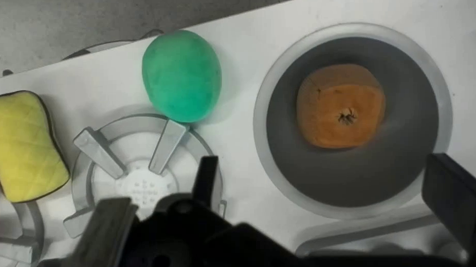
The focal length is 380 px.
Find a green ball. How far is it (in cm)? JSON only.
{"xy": [181, 72], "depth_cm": 26.2}
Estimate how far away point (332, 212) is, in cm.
32.9
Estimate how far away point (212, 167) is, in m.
0.147
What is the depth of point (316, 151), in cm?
33.7
